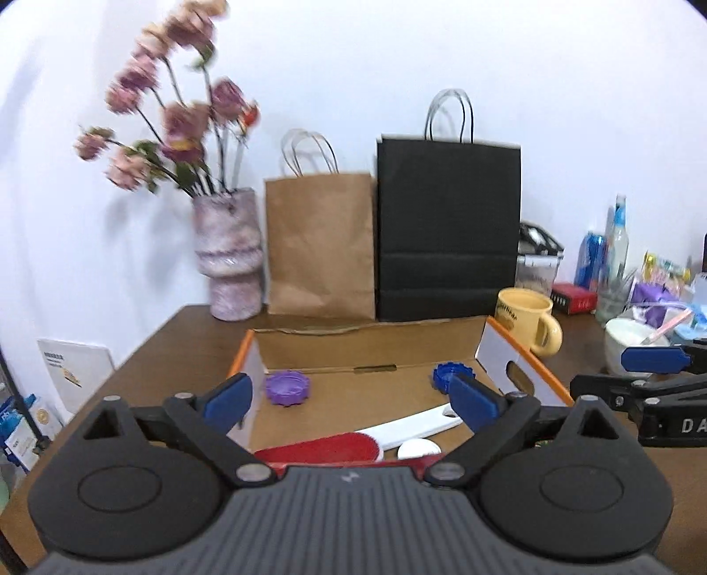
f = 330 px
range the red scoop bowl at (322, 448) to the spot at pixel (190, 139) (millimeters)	437
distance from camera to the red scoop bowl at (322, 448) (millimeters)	256
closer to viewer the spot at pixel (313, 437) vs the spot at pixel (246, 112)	spot at pixel (313, 437)
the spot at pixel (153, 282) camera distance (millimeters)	689
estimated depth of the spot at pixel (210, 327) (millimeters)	572
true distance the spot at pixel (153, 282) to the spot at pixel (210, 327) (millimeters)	259
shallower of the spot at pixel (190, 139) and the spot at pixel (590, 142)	spot at pixel (190, 139)
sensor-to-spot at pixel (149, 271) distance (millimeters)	680
